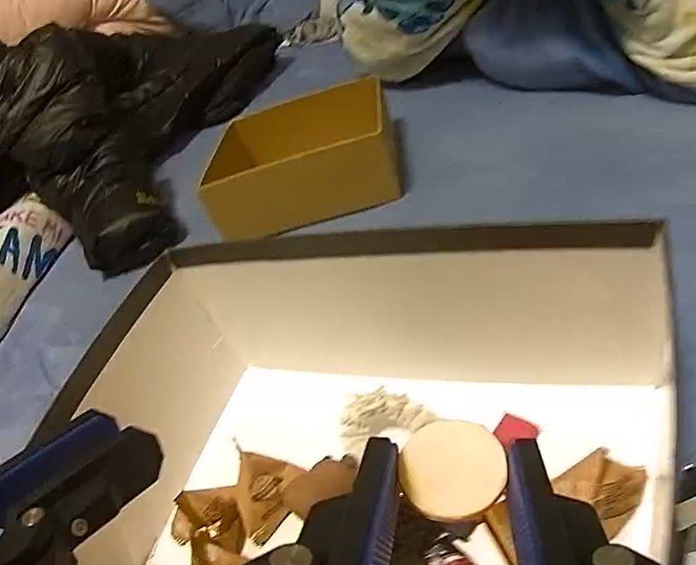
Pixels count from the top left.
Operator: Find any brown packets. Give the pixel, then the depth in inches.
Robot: 245,496, 11.7 inches
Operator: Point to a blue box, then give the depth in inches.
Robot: I can't see the blue box here.
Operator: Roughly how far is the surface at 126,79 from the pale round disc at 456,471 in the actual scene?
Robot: 43.5 inches
